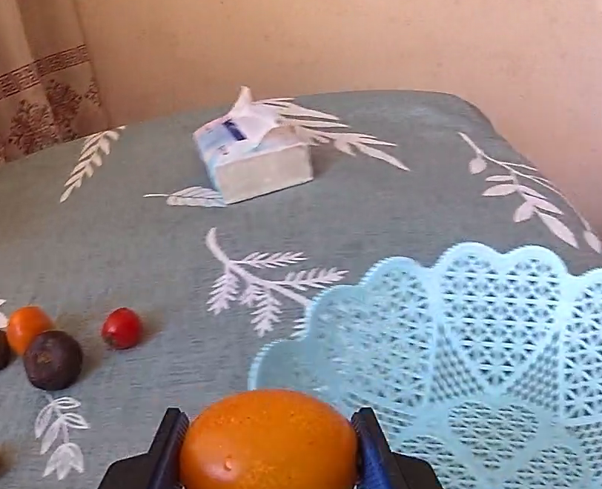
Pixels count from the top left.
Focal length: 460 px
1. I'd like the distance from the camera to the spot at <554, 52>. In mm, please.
1080
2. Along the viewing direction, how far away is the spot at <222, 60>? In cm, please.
113.1
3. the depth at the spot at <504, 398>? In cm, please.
20.8
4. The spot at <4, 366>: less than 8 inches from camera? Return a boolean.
false
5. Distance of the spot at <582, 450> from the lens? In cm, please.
17.3
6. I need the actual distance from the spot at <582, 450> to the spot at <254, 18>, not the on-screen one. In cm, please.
115.8
